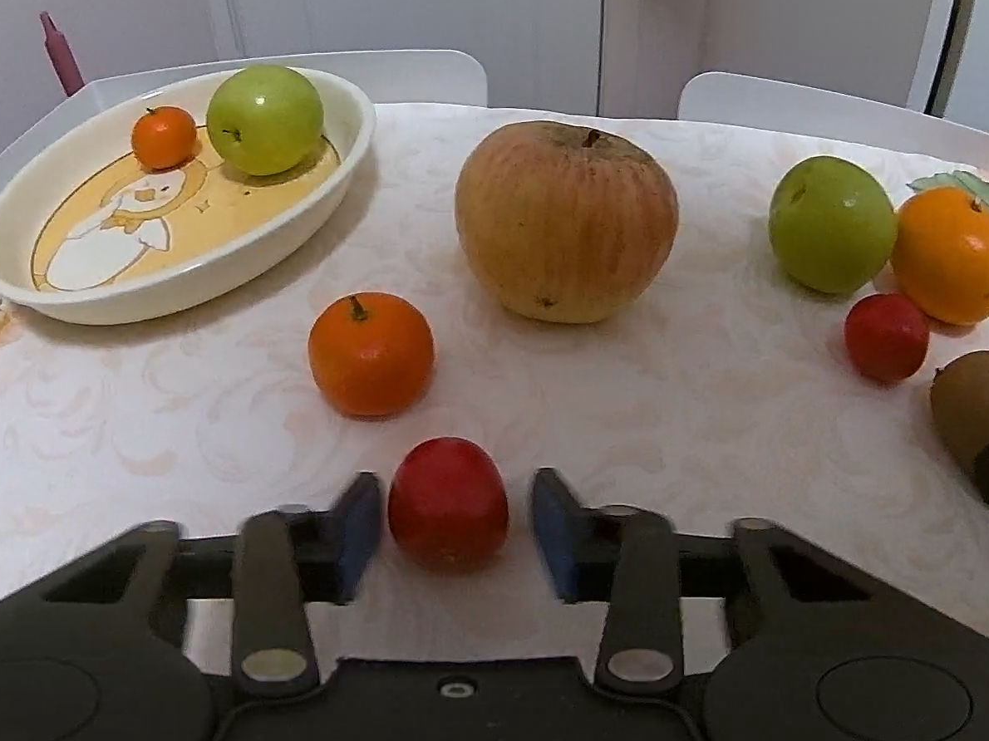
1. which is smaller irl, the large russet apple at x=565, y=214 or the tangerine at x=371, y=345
the tangerine
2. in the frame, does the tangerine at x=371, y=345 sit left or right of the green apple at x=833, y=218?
left
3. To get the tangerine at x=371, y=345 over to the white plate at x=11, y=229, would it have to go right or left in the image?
left
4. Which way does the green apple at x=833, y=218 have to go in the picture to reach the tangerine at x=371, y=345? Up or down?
down
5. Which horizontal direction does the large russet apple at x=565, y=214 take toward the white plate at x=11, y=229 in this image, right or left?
left
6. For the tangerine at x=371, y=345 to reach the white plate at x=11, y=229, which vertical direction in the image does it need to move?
up
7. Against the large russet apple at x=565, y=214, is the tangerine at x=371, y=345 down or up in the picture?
down
